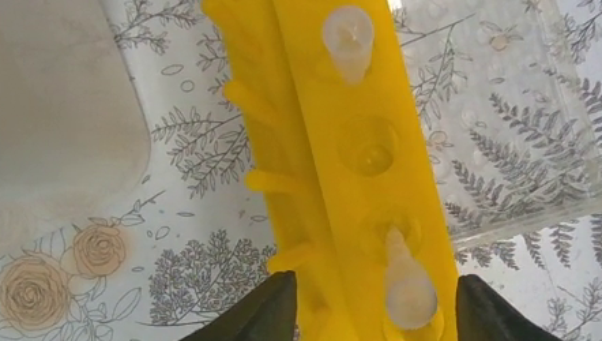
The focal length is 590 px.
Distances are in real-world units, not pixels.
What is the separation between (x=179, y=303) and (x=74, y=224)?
6.7 centimetres

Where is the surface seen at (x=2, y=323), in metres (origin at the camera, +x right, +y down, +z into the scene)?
(-0.150, 0.079, 0.315)

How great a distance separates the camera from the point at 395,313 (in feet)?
0.61

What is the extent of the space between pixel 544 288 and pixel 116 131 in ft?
0.70

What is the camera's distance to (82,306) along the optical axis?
0.31 metres

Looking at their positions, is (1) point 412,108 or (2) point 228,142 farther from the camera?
(2) point 228,142

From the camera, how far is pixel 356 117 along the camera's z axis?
202 millimetres

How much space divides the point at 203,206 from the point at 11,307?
111 mm

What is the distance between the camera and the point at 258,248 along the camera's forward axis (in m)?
0.30

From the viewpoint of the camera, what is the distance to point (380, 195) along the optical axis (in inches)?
7.80

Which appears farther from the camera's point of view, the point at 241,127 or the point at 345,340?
the point at 241,127

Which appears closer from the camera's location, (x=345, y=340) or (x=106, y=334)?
(x=345, y=340)

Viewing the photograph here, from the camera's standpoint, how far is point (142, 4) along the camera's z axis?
1.032ft

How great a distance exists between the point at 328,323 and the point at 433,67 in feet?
0.44

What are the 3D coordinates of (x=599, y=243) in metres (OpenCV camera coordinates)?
(0.148, 0.036, 0.270)

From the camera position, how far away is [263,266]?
296 millimetres

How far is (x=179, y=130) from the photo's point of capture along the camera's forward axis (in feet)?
1.01

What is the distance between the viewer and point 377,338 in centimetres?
19.4

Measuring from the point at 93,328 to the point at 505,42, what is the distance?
0.25 meters

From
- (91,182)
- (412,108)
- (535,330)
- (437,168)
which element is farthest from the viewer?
(437,168)

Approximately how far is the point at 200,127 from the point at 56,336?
0.422 feet

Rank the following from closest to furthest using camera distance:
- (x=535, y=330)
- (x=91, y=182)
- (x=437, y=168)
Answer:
(x=535, y=330)
(x=91, y=182)
(x=437, y=168)

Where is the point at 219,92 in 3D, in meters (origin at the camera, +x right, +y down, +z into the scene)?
(-0.039, -0.039, 0.305)
